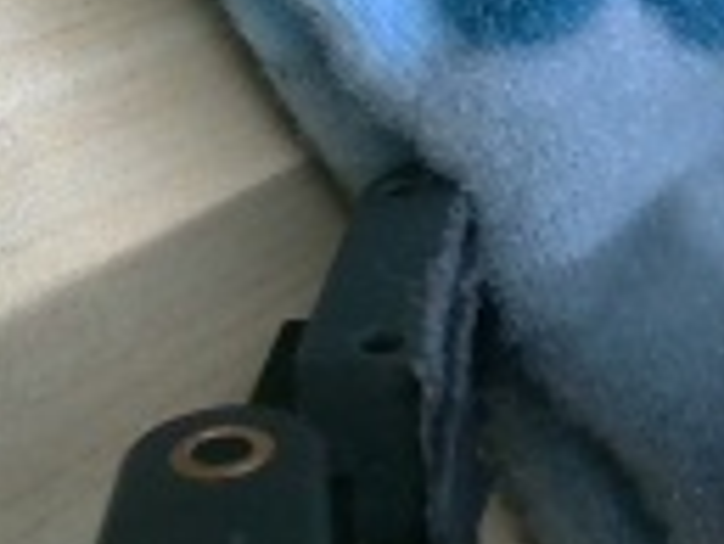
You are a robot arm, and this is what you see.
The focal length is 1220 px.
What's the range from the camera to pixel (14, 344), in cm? 9.5 centimeters or so.
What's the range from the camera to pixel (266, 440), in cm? 6.7 centimeters or so.
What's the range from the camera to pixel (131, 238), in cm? 10.2 centimeters or so.
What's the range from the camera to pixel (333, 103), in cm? 10.2 centimeters or so.
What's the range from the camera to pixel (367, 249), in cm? 8.3 centimeters or so.
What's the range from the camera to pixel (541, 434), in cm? 9.5 centimeters or so.
